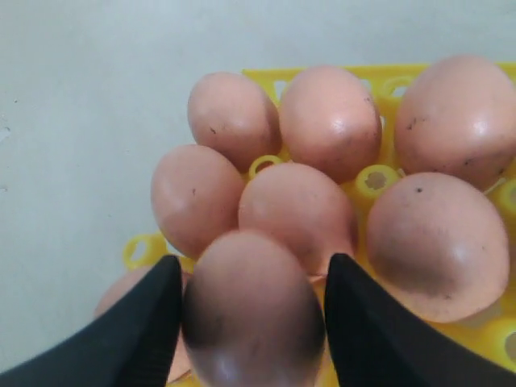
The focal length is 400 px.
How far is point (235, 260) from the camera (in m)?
0.108
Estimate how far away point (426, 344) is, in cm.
7.5
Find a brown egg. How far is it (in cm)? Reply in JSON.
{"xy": [254, 310], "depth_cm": 10.0}
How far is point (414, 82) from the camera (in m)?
0.154
